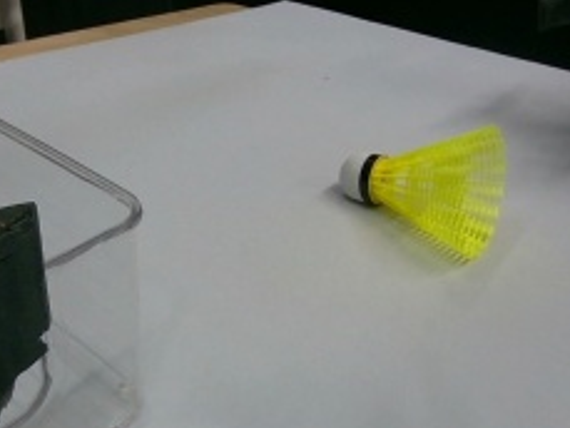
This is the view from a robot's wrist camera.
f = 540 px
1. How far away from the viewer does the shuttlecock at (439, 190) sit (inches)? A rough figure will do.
About 11 in
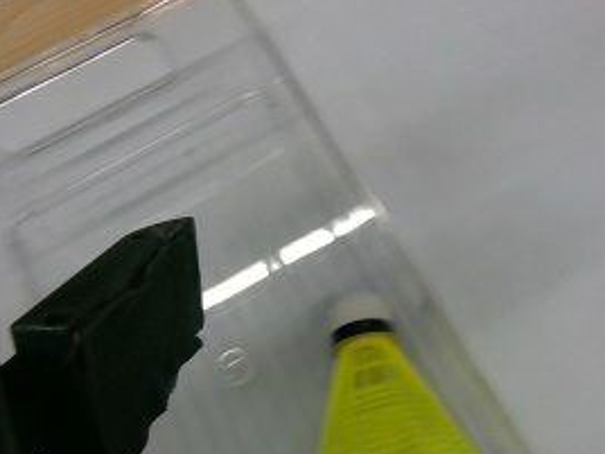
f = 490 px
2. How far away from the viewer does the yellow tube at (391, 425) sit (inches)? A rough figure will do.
About 7 in
